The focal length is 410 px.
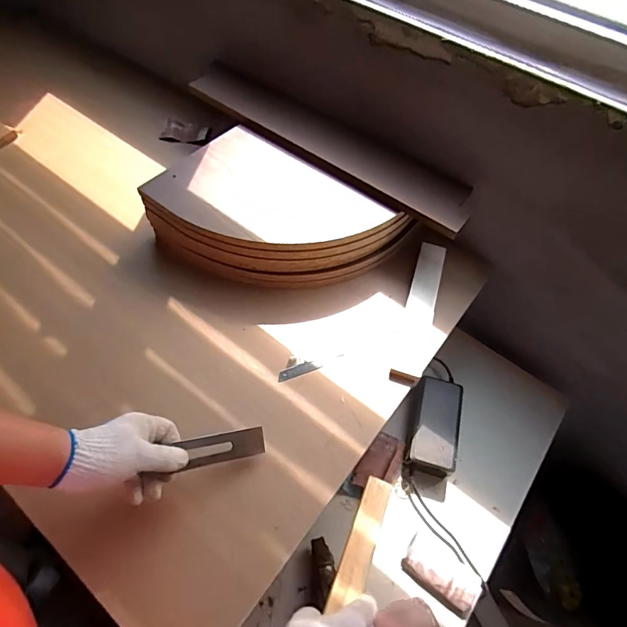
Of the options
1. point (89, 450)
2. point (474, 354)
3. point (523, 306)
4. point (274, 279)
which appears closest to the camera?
point (89, 450)

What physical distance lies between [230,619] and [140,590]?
11.7cm

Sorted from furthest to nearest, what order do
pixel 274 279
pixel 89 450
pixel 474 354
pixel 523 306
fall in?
pixel 474 354
pixel 523 306
pixel 274 279
pixel 89 450

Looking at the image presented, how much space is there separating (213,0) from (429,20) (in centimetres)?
50.2

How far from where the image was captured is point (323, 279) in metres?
0.741

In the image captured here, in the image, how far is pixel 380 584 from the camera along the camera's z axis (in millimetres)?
679

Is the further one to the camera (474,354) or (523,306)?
(474,354)

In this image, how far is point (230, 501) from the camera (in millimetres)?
563

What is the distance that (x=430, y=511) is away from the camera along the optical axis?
2.436 feet

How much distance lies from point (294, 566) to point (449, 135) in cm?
76.3

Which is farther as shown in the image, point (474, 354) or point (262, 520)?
point (474, 354)

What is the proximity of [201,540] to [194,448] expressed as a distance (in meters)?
0.121

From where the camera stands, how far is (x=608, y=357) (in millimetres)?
802

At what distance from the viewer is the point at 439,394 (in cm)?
80.3

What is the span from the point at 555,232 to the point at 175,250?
2.135 feet

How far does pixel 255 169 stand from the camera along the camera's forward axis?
0.773 m

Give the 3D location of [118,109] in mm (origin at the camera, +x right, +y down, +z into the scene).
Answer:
(-604, -632, 1285)

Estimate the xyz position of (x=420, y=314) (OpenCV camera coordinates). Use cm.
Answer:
(18.7, 0.2, 72.1)

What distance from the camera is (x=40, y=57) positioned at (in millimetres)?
1299

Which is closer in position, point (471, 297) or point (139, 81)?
point (471, 297)

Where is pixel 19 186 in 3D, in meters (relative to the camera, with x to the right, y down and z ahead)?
(-0.633, -0.274, 0.892)

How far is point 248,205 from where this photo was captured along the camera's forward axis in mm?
734

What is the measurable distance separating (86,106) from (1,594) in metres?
1.338
